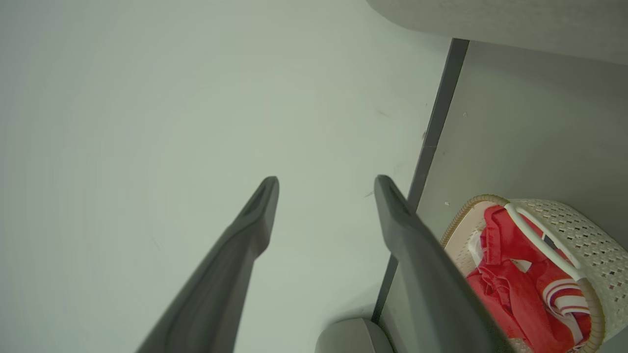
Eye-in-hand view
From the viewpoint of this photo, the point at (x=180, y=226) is 66.2 cm away.
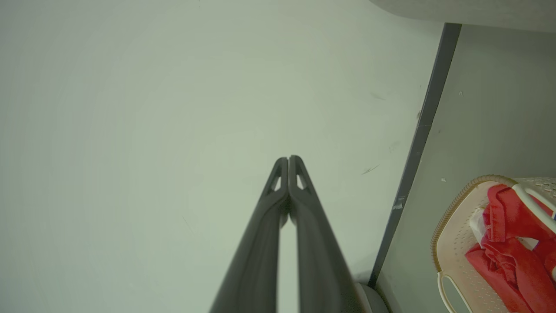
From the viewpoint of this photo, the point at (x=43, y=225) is 68.7 cm away.
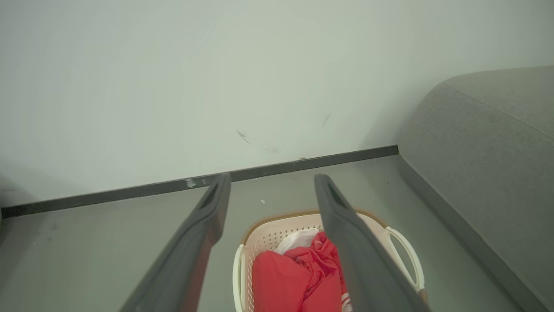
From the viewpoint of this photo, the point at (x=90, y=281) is 45.3 cm away.
